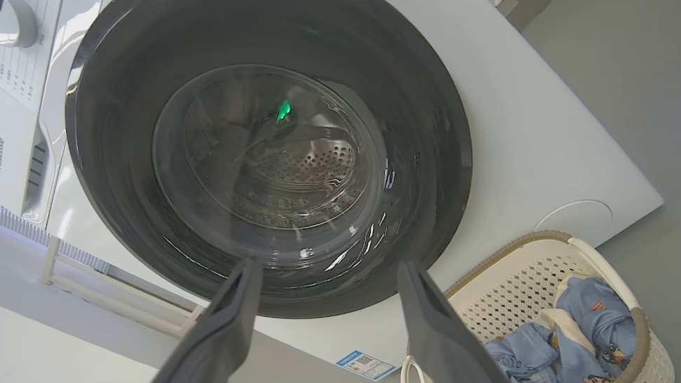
Let me know how far beyond the control dial seen at (14, 19) the surface at (35, 126) sits along the viewing direction. (Unit: cm)
Around 7.0cm
how much further back is the surface at (23, 376) compared to the surface at (456, 261)
(Unit: cm)
Around 69.0cm
What's the distance to the surface at (463, 6) from the camera position (cm)?
Around 33.4cm
camera to the surface at (494, 65) distance pls
(Unit: cm)
Around 36.2cm
Quick check: how far is the surface at (23, 376) from the control dial seen at (14, 19) (cm)?
Around 155.5cm
What is the depth value of the surface at (680, 267) (cm)?
Around 41.9cm
